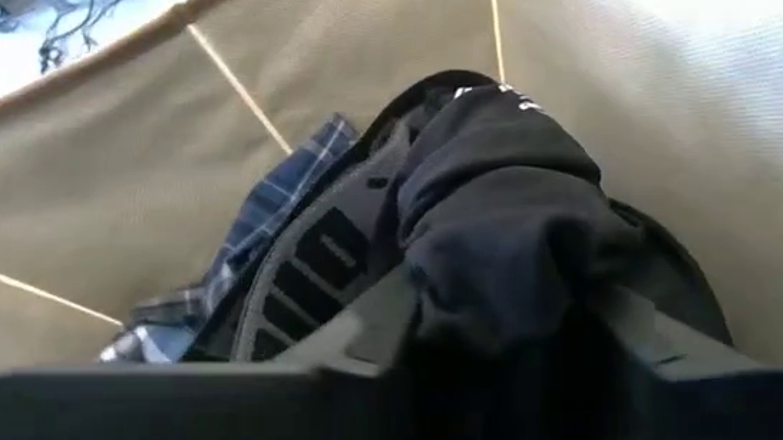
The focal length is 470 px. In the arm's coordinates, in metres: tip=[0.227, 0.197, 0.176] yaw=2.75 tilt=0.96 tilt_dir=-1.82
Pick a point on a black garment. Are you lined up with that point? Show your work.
Black garment: pixel (499, 238)
Where the gripper would land if lowered straight down: (494, 274)
Offset right in the picture ≈ 0.005 m
Offset up in the picture ≈ -0.010 m, ignoring height (the point only appears above the landing spot because of the viewpoint)
Picture right, in the arm's axes = (cos(yaw), sin(yaw)) = (cos(2.75), sin(2.75)) = (-0.924, 0.382)
Picture up, in the arm's axes = (-sin(yaw), cos(yaw)) = (-0.382, -0.924)
Move = offset right · picture right + offset up · picture up = 0.005 · (-0.924, 0.382) + (-0.010) · (-0.382, -0.924) = (-0.001, 0.011) m
Target = tip + move = (0.227, 0.197) + (-0.001, 0.011) = (0.226, 0.208) m
Length of the move = √((-0.001)² + 0.011²) = 0.011 m
Lined up (within 0.02 m)? 0.011 < 0.02, so yes
